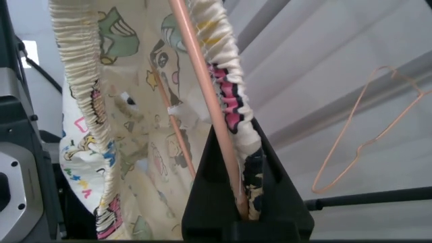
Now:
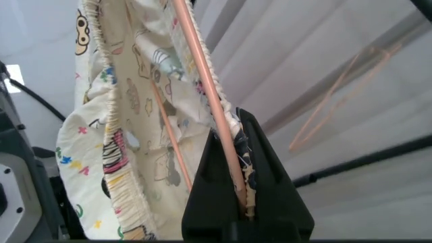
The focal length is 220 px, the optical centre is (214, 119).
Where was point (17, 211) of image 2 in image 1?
[19, 207]
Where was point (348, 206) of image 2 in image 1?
[347, 233]
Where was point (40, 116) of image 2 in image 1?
[50, 98]
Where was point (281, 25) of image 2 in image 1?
[305, 39]
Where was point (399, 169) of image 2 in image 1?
[408, 205]
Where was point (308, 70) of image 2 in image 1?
[326, 89]
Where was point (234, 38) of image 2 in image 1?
[254, 45]
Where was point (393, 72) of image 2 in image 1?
[416, 106]
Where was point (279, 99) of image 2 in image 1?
[292, 114]
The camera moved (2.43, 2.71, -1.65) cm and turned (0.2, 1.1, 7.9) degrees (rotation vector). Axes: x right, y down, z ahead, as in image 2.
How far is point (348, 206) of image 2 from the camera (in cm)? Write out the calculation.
Same point in image 1: (347, 233)
Lens distortion: small
Without the rotation = (347, 233) rotated by (-0.2, -1.1, -7.9) degrees = (356, 214)
Disparity in x = 356 − 348 = 8 px, too small to triangulate
Estimated depth ≈ 92.6 cm
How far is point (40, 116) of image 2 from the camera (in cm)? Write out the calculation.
Same point in image 1: (50, 98)
Lens distortion: small
Without the rotation = (50, 98) rotated by (-0.2, -1.1, -7.9) degrees = (42, 122)
Disparity in y = 122 − 116 = 6 px, too small to triangulate
Estimated depth ≈ 102.8 cm
